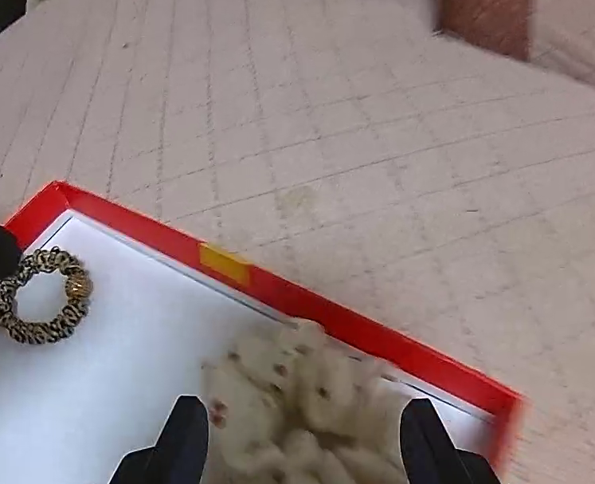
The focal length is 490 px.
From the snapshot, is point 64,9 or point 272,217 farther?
point 64,9

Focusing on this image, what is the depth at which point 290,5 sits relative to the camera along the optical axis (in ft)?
1.365

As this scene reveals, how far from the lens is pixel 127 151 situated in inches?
12.33

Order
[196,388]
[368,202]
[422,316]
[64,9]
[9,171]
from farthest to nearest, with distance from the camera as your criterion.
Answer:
[64,9] → [9,171] → [368,202] → [422,316] → [196,388]

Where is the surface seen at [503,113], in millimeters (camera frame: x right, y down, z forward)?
(141, -90, 308)

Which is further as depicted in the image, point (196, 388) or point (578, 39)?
point (578, 39)

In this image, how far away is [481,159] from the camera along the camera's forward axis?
0.278m

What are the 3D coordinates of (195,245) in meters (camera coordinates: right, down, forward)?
(-0.045, 0.002, 0.215)

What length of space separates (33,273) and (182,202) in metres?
0.094

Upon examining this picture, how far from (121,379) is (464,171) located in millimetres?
215

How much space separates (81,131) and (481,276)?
0.294 m

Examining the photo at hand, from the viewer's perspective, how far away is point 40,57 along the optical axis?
17.53 inches

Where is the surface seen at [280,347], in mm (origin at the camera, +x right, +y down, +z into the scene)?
(-6, 38, 175)

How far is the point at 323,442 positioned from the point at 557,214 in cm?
18.4

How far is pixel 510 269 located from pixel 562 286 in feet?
0.092

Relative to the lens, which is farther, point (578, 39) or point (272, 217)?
point (578, 39)

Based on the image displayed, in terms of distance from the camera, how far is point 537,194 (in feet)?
0.837

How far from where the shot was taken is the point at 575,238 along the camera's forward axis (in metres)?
0.232

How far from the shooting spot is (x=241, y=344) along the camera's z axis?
0.178 meters

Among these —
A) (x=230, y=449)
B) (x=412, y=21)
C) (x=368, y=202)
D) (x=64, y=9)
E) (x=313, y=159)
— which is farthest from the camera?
(x=64, y=9)

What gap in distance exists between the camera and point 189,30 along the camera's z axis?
41.0 centimetres

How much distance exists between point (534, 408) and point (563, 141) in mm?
189

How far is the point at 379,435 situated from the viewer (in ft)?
0.490
